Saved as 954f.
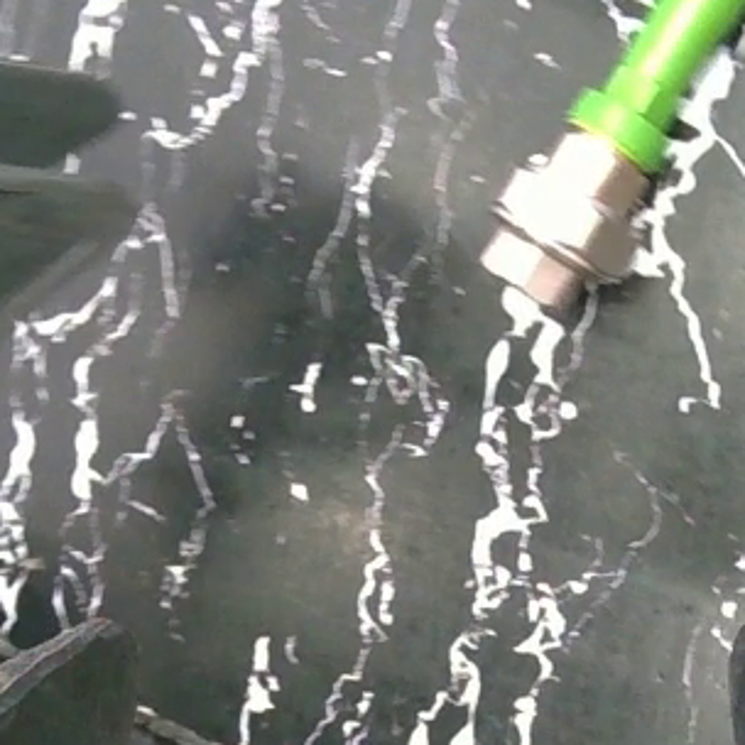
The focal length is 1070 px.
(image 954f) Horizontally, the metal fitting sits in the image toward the right.
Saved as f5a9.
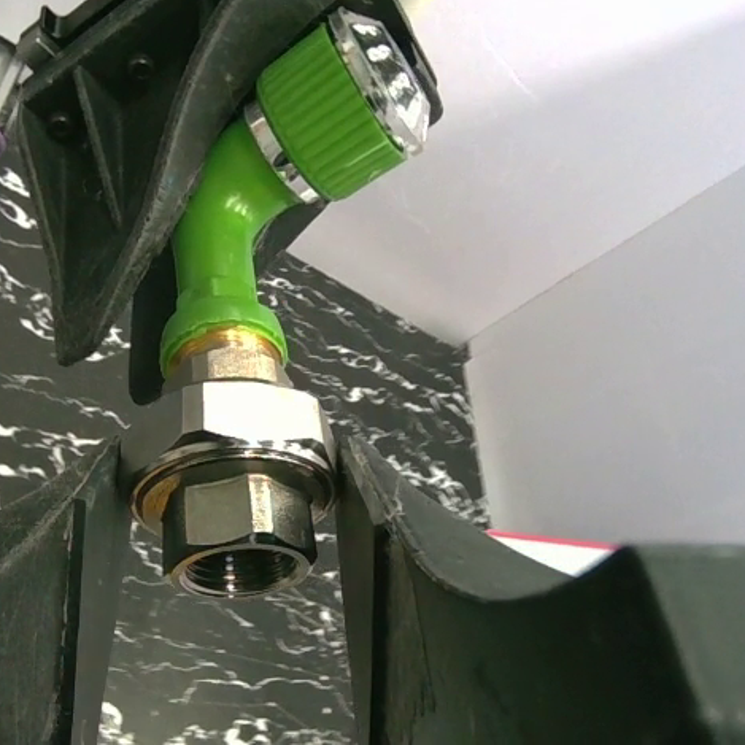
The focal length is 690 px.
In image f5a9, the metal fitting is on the left.
